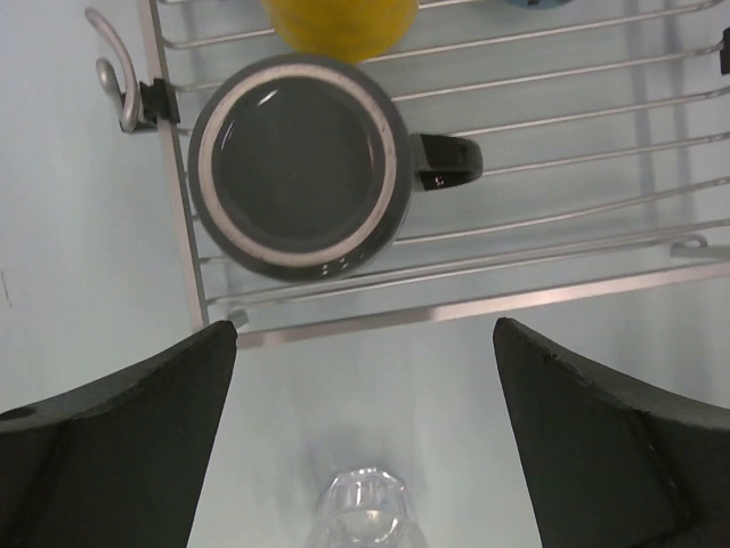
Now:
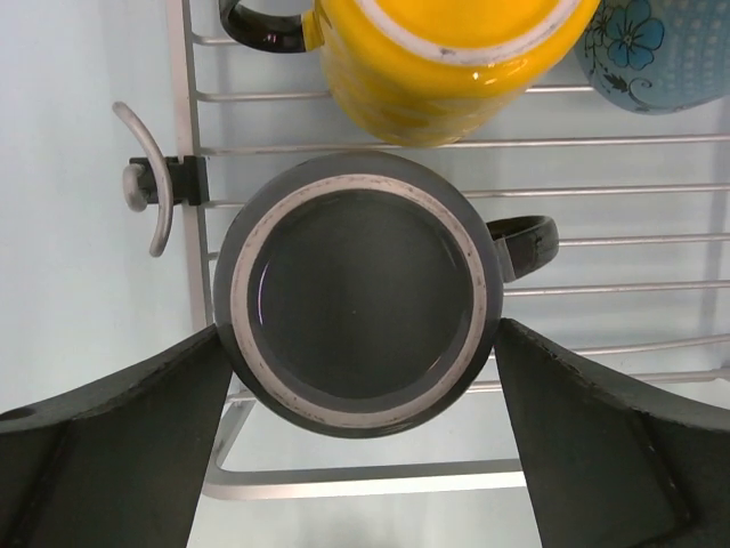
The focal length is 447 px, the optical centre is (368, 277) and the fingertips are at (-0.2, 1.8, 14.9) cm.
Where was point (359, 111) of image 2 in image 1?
[294, 29]
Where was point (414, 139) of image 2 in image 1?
[343, 48]
